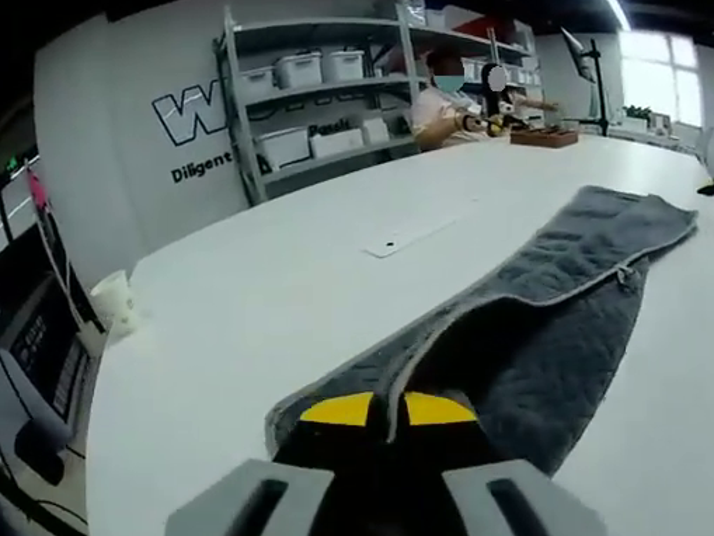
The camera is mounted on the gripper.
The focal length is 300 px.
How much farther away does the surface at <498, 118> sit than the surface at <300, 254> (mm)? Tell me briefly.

Looks like 901 mm.

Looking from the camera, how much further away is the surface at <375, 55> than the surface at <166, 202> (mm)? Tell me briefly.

533 mm behind.

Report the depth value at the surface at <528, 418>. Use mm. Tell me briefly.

About 149 mm.

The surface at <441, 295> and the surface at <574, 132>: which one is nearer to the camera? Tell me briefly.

the surface at <441, 295>

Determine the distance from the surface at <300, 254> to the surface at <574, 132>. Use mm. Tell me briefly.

Around 1462 mm.

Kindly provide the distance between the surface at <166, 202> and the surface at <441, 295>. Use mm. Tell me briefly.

It comes to 2461 mm.

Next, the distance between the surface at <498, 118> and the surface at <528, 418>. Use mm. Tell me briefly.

The distance is about 1689 mm.

